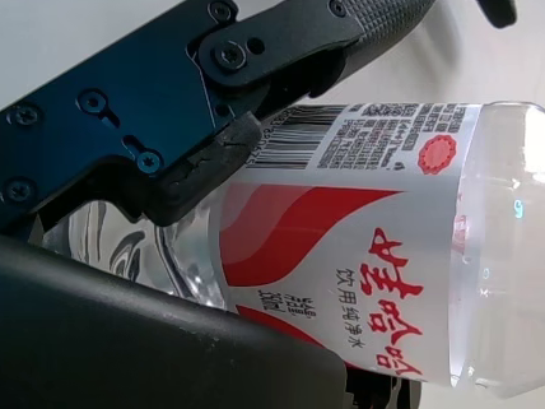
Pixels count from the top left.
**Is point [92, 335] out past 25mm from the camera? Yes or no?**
Yes.

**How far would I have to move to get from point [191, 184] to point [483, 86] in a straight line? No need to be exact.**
Close to 368mm.

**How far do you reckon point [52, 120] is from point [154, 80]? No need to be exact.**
It comes to 16mm.

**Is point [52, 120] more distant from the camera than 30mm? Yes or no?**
Yes.

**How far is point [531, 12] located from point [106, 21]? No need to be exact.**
They're about 444mm apart.

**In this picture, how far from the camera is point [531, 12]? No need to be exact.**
The camera is 471mm from point [531, 12].

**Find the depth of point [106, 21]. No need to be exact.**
Roughly 174mm.

